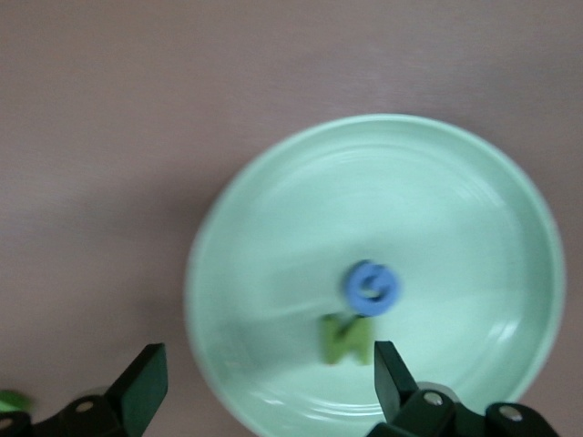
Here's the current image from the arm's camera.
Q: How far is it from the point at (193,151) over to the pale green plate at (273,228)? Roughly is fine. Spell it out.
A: Six centimetres.
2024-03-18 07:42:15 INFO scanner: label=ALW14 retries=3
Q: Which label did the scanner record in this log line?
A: ALW14
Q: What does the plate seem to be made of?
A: It seems to be a hard, glossy material such as plastic or ceramic.
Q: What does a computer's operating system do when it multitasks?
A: It shares the processor's time among several programs so they can run seemingly at once.
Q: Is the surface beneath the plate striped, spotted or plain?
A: Plain
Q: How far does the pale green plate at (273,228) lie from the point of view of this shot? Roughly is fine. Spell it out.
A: Twenty centimetres.
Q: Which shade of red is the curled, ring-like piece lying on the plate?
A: It's blue, not red
